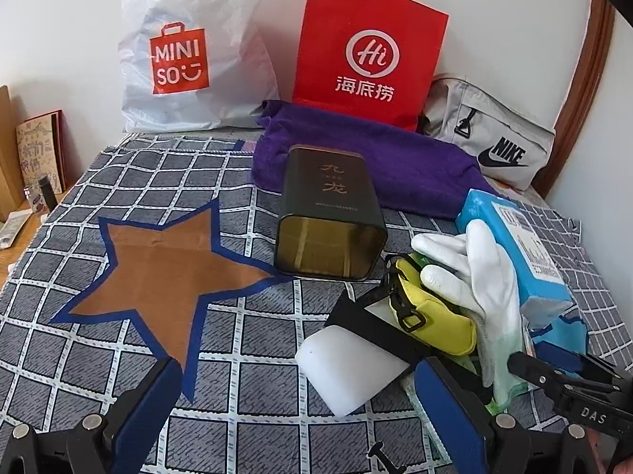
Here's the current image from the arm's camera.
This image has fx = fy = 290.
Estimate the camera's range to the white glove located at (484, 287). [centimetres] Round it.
about 17 centimetres

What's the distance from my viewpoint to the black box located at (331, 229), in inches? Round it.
about 8 inches

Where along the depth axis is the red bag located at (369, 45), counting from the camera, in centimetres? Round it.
about 33 centimetres

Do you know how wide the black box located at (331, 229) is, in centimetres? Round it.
about 7 centimetres

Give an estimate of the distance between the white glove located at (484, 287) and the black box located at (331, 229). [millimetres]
about 116 millimetres

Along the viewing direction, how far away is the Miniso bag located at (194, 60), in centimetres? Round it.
about 28 centimetres

